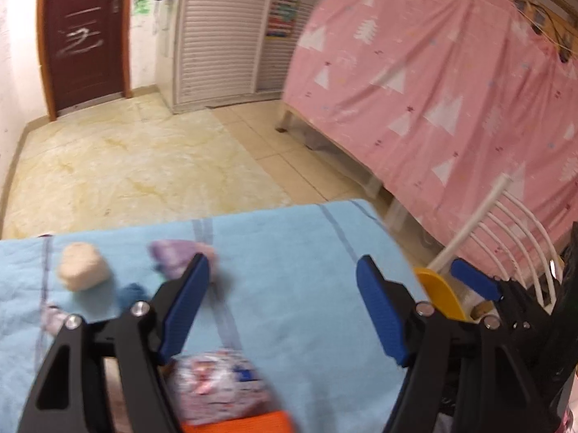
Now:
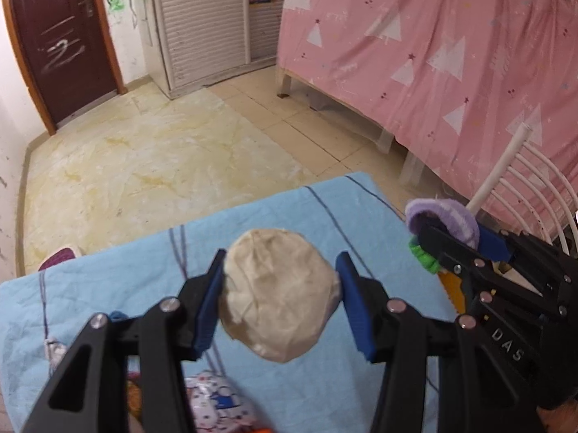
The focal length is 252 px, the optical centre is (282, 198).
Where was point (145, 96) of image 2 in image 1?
[148, 105]
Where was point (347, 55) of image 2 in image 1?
[349, 100]
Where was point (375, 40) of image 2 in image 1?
[378, 90]
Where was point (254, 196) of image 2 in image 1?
hidden
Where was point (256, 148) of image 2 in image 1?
[249, 176]
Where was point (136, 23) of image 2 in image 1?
[156, 31]
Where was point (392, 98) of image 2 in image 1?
[385, 146]
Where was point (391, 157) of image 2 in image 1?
[377, 203]
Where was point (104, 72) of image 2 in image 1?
[114, 72]
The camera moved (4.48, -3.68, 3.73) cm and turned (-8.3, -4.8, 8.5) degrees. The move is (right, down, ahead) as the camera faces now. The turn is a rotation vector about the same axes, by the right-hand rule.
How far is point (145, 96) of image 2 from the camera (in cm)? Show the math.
In image 1: (148, 105)
Lens distortion: too large to triangulate
Estimated depth ≈ 185.9 cm
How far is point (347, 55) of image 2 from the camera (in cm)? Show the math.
In image 1: (349, 100)
Lens distortion: too large to triangulate
Estimated depth ≈ 121.1 cm
